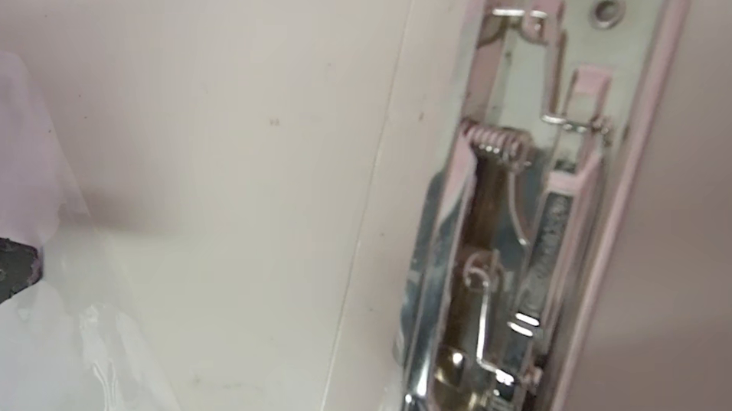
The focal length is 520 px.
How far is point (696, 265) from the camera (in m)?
0.09
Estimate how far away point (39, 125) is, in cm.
22.7
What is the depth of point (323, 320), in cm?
13.9
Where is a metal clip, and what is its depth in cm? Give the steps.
Location: (517, 254)
Edges: (426, 194), (610, 246)
Size in pixels = sqrt((610 - 426)^2 + (246 - 194)^2) = 191 px
Actual size ≈ 3.9 cm
Depth = focal length * actual size / size in pixels = 520 * 3.9 / 191 = 10.6 cm
